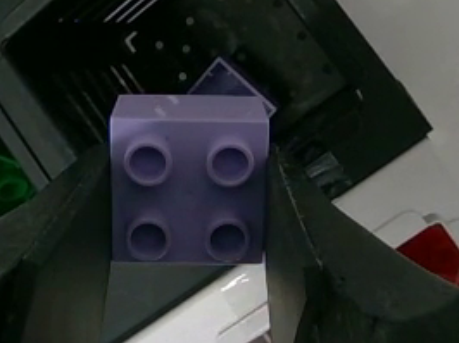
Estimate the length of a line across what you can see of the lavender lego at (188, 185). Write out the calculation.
True size ≈ 3.7 cm
Endpoints: (188, 95), (188, 264)
Size in the image = 264 - 95 = 169 px
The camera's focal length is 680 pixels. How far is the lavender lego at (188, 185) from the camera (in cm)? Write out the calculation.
Depth = focal length * true size / size in the image = 680 * 3.7 / 169 = 14.9 cm
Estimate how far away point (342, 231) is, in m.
0.096
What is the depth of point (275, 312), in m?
0.114
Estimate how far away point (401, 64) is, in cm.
30.0
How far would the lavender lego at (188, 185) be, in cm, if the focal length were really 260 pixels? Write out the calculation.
Depth = focal length * true size / size in the image = 260 * 3.7 / 169 = 5.7 cm
